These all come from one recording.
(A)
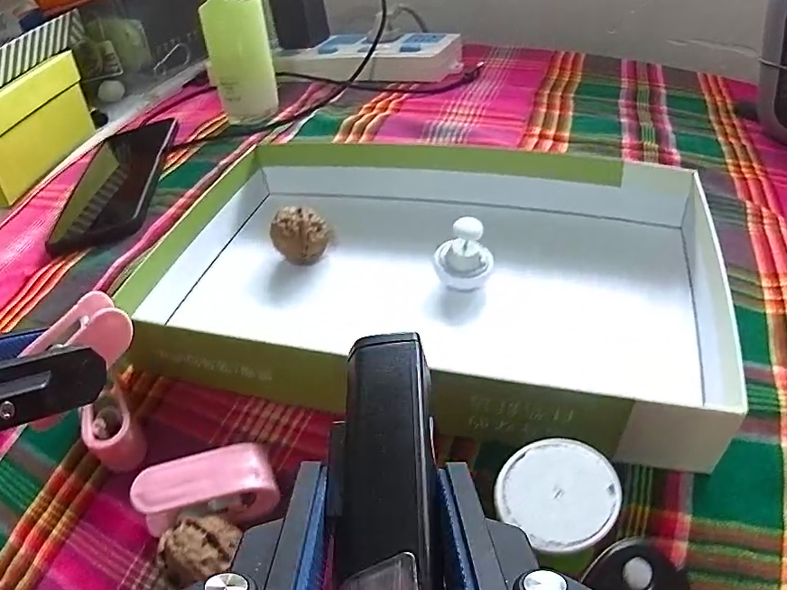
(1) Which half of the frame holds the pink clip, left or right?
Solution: left
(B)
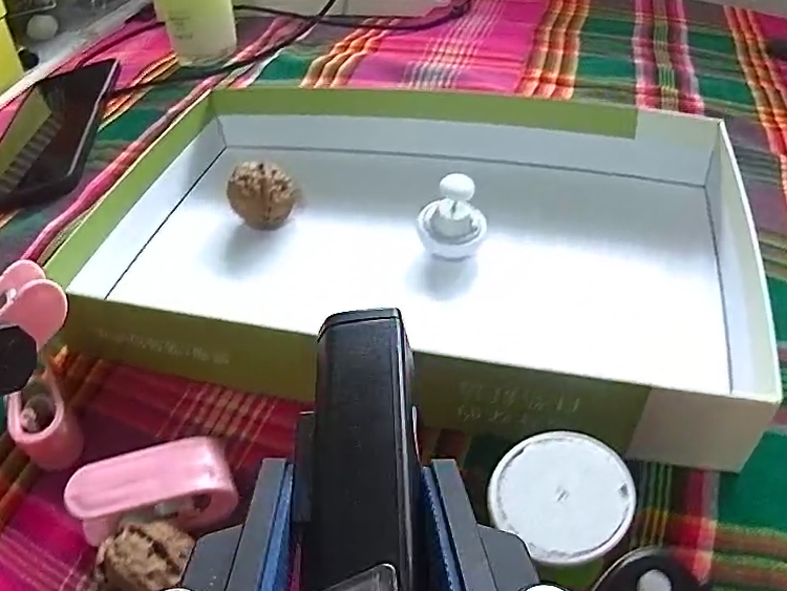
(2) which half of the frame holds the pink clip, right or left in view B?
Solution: left
